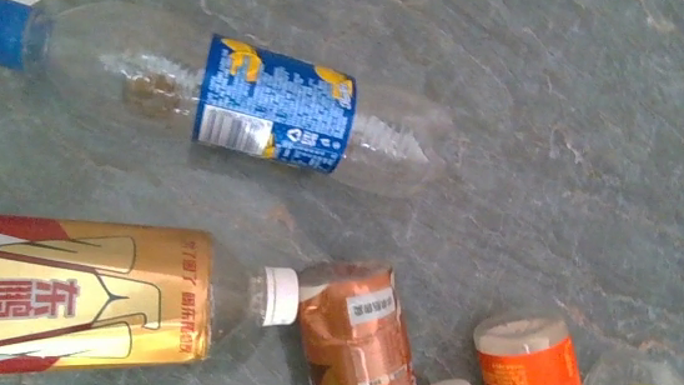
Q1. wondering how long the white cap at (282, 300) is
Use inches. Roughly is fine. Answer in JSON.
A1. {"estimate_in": 1}

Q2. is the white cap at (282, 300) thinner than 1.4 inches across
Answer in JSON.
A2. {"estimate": true}

